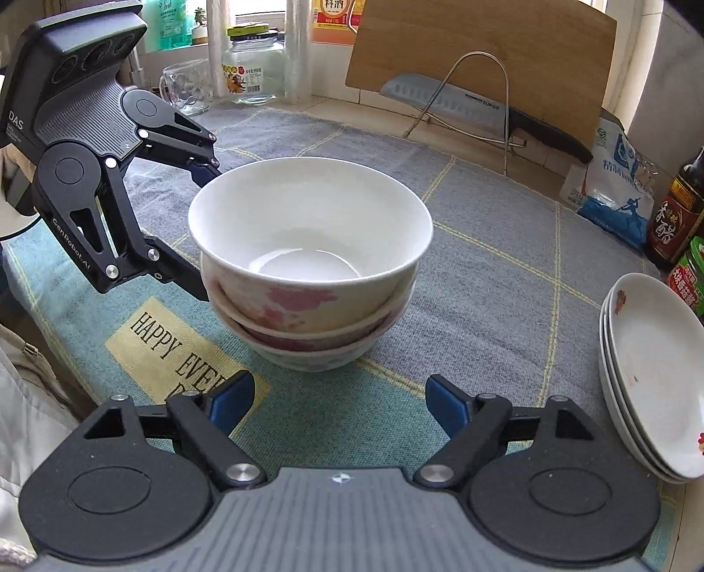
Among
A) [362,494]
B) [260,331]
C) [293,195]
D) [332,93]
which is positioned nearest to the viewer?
[362,494]

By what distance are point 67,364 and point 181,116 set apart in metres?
0.20

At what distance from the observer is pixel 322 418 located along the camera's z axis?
0.17m

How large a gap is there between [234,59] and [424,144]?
34.7cm

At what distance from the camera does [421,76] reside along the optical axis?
0.35 metres

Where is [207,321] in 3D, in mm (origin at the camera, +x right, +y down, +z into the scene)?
(-89, 13, 205)

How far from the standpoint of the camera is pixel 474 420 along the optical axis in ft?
0.26

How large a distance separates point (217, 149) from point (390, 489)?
16.48 inches

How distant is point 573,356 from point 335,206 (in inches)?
8.07

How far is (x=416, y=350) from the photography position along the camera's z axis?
0.20 metres

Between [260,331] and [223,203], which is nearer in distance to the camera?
[260,331]

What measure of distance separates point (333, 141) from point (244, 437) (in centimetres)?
35.0

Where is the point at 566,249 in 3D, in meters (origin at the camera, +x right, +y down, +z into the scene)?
(0.235, -0.054, 0.279)

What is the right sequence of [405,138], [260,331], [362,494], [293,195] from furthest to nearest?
1. [405,138]
2. [293,195]
3. [260,331]
4. [362,494]

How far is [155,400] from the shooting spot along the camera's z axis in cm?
16.8

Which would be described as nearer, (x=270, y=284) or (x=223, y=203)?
(x=270, y=284)

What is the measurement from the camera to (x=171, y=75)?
374mm

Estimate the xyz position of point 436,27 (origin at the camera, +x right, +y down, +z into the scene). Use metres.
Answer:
(0.129, -0.365, 0.309)

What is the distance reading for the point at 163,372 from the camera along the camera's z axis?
0.18 metres

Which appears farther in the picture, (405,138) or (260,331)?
(405,138)

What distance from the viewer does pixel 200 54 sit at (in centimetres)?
54.4

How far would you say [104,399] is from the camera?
0.535 ft

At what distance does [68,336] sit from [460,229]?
0.34 m
